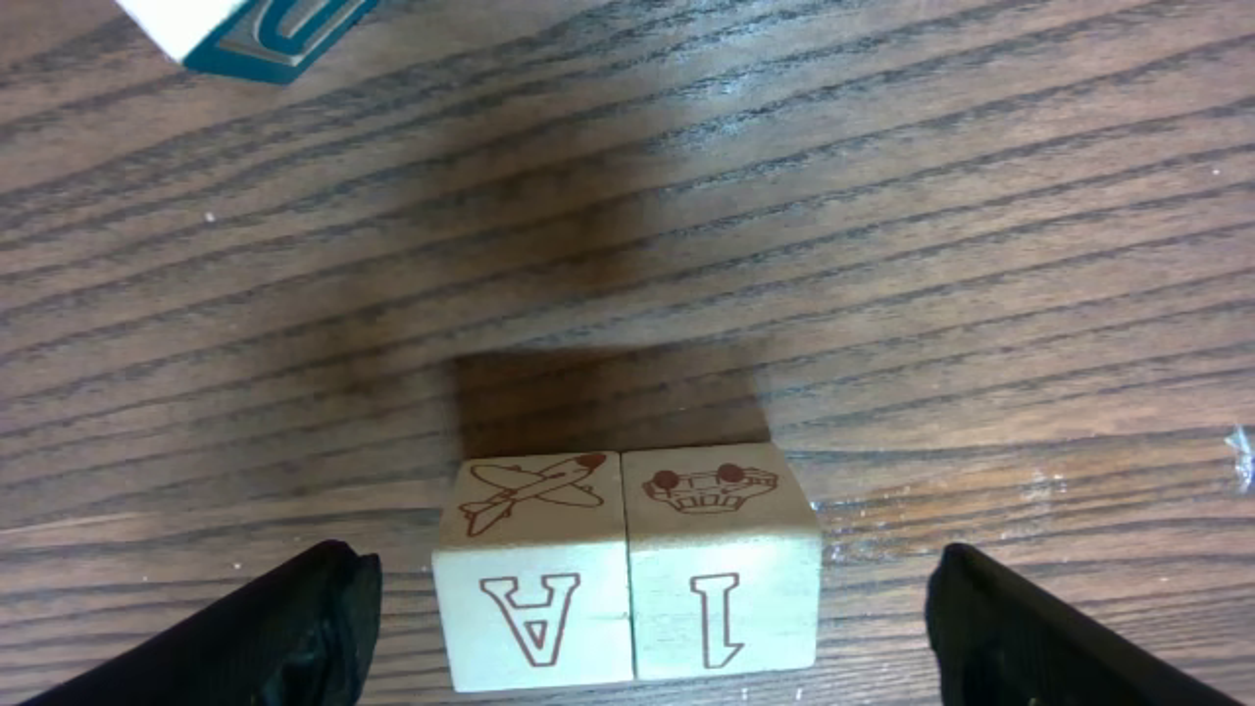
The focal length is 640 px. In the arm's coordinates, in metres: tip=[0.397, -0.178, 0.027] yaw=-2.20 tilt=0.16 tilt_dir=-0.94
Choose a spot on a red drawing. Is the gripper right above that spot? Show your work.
Red drawing: pixel (546, 483)
Spot straight below the gripper: (623, 565)
Gap right in the image: about -0.014 m
Gap up in the image: about 0.005 m
Image right, in the arm's axes = (cos(yaw), sin(yaw)) = (cos(-2.20), sin(-2.20)) = (-0.589, -0.808)
Image up, in the arm's axes = (-sin(yaw), cos(yaw)) = (0.808, -0.589)
Move = gap right * image right + gap up * image up = -0.014 * (-0.589, -0.808) + 0.005 * (0.808, -0.589) = (0.012, 0.008) m
New position = tip + move = (0.397, -0.178) + (0.012, 0.008) = (0.409, -0.170) m
Distance to move = sqrt(0.012^2 + 0.008^2) = 0.014 m
Lined up (within 0.02 m)? 0.014 < 0.02, so yes
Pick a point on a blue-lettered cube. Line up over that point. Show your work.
Blue-lettered cube: pixel (255, 40)
Spot straight below the gripper: (623, 565)
Gap right in the image: about -0.048 m
Gap up in the image: about 0.075 m
Image right, in the arm's axes = (cos(yaw), sin(yaw)) = (cos(-2.20), sin(-2.20)) = (-0.589, -0.808)
Image up, in the arm's axes = (-sin(yaw), cos(yaw)) = (0.808, -0.589)
Move = gap right * image right + gap up * image up = -0.048 * (-0.589, -0.808) + 0.075 * (0.808, -0.589) = (0.089, -0.005) m
New position = tip + move = (0.397, -0.178) + (0.089, -0.005) = (0.486, -0.183) m
Distance to move = sqrt(0.089^2 + (-0.005)^2) = 0.089 m
Already lined up (within 0.02 m)? 0.089 >= 0.02, so no
